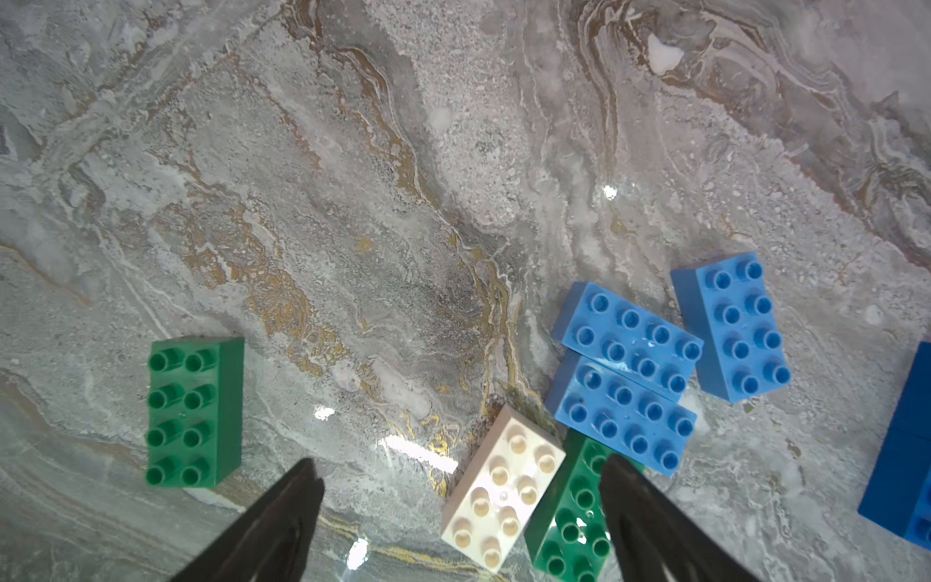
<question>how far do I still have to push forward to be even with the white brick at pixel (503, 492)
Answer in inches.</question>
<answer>1.4 inches</answer>
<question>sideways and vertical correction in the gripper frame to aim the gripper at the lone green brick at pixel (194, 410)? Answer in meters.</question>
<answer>left 0.121 meters / down 0.025 meters</answer>
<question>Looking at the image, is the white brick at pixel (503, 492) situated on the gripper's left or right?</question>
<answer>right</answer>
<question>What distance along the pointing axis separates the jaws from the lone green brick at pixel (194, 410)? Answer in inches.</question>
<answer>1.8 inches</answer>
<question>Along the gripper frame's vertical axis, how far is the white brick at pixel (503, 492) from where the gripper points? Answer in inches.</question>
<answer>down 2.5 inches</answer>
